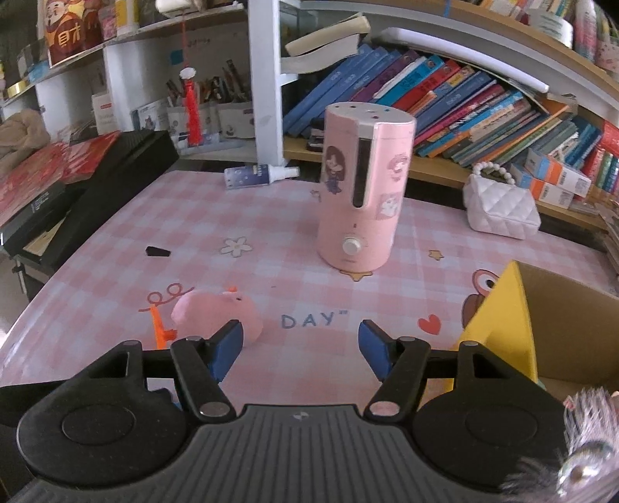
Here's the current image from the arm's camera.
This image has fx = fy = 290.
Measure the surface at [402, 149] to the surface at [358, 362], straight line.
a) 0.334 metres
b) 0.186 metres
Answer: b
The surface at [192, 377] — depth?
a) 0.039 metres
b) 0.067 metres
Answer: b
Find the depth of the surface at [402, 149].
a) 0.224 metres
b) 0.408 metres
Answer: a
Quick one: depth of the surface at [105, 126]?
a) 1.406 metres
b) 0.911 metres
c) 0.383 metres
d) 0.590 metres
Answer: d
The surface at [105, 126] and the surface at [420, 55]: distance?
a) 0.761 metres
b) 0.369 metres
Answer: a
